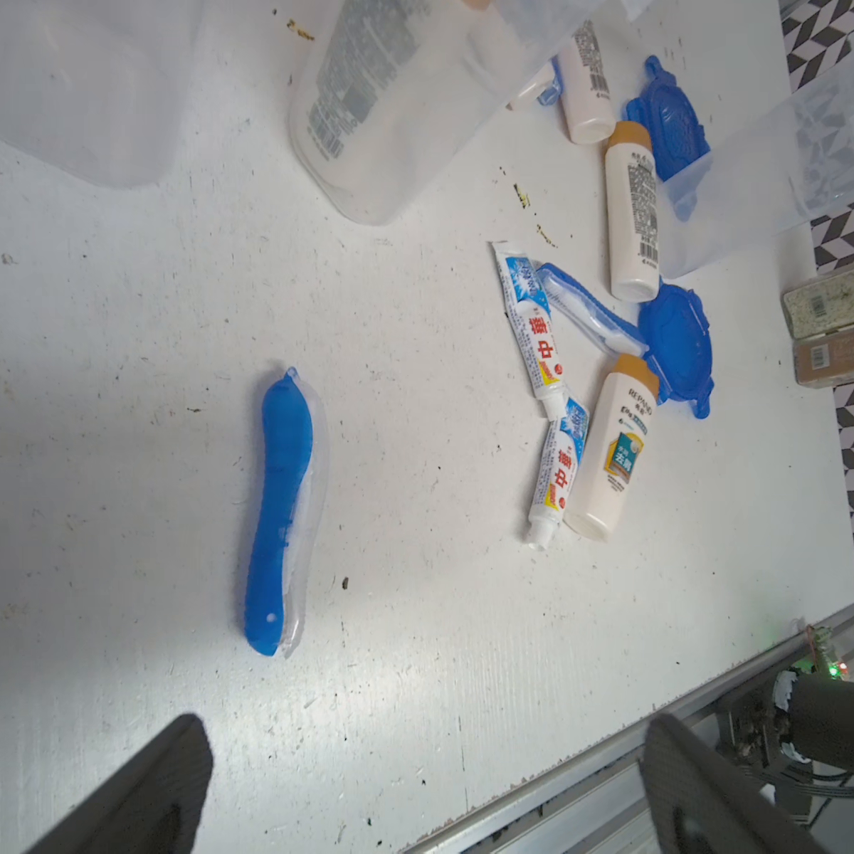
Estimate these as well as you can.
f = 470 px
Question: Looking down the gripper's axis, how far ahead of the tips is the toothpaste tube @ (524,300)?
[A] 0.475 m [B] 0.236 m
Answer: [B] 0.236 m

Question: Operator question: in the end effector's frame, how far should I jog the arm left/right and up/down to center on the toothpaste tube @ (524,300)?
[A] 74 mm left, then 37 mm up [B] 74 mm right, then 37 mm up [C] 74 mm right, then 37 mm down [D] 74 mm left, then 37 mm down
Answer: [B] 74 mm right, then 37 mm up

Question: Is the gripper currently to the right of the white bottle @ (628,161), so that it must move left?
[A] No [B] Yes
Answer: [A] No

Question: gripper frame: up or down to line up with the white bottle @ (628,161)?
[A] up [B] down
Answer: [A] up

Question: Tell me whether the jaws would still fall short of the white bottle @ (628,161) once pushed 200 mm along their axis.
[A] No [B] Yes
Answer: [B] Yes

